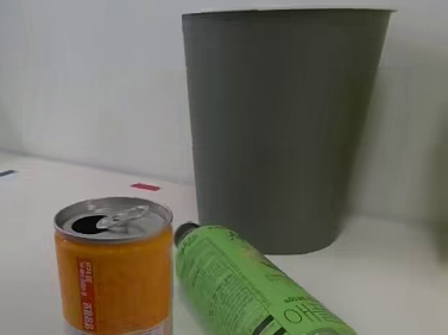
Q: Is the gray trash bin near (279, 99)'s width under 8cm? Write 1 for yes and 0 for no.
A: 0
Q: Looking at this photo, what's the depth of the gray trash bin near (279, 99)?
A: 40.7cm
